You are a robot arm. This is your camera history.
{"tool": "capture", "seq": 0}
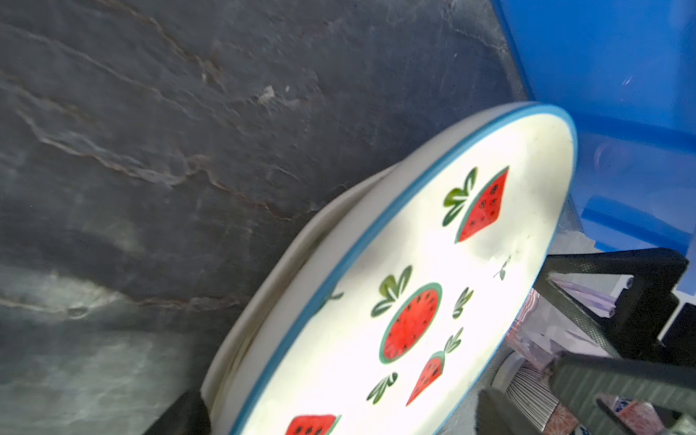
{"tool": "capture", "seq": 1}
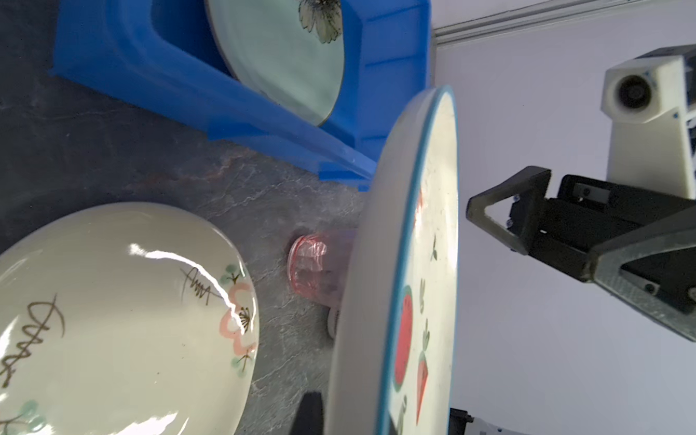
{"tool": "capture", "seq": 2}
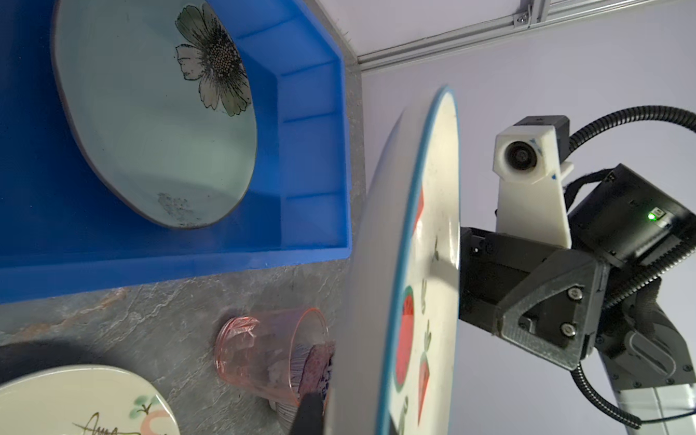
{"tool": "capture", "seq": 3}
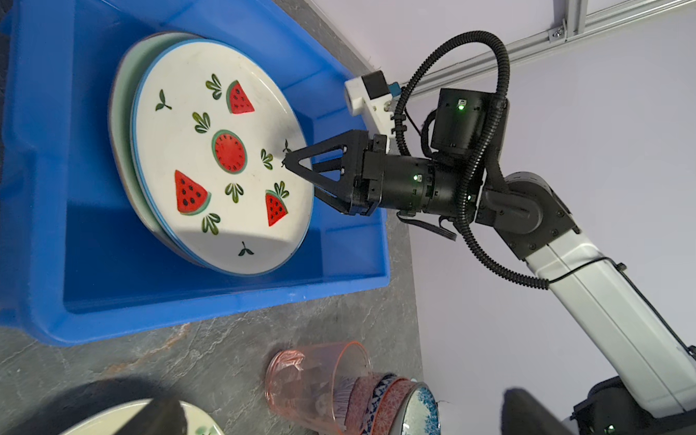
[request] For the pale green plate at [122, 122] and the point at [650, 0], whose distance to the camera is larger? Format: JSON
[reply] {"value": "point at [650, 0]"}
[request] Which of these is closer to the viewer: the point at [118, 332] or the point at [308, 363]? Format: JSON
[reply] {"value": "point at [118, 332]"}
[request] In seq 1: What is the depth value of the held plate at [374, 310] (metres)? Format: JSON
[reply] {"value_m": 0.063}
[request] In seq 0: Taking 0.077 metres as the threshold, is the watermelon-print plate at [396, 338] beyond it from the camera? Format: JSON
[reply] {"value": true}
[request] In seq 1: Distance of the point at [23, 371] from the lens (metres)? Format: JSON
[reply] {"value_m": 0.165}
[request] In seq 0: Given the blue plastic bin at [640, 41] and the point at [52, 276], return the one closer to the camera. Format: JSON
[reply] {"value": "point at [52, 276]"}
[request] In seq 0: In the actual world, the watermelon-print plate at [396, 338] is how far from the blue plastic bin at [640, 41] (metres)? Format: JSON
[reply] {"value_m": 0.143}
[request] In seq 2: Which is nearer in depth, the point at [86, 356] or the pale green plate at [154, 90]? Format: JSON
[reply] {"value": "point at [86, 356]"}
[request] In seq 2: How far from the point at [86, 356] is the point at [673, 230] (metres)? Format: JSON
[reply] {"value_m": 0.420}
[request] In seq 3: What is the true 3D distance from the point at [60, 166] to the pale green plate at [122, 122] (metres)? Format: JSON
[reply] {"value_m": 0.107}
